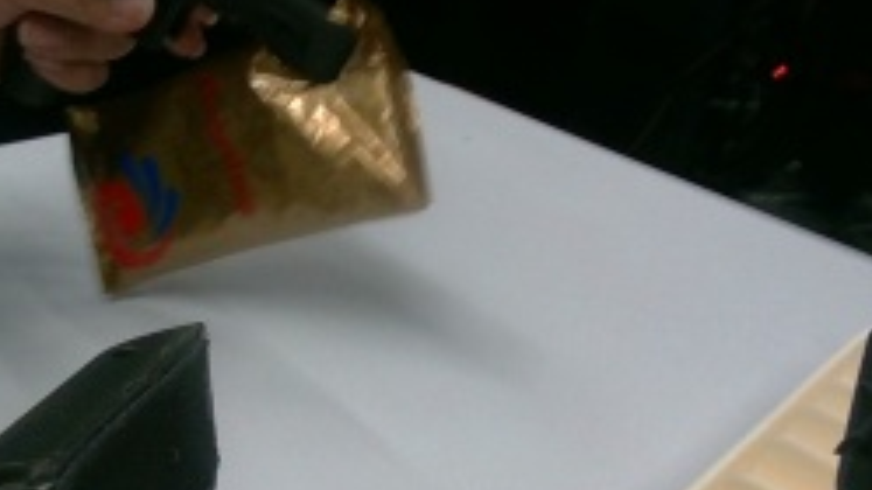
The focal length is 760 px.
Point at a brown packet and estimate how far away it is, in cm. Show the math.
Pixel: (236, 159)
Opposite edges: (221, 55), (272, 240)
Apparent size = √((272 − 221)² + (240 − 55)²) = 192 px
True size ≈ 8.5 cm
Distance = focal length × true size / apparent size = 760 × 8.5 / 192 = 33.6 cm
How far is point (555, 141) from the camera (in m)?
0.637
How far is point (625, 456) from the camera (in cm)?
33.7
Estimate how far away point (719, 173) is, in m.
2.001
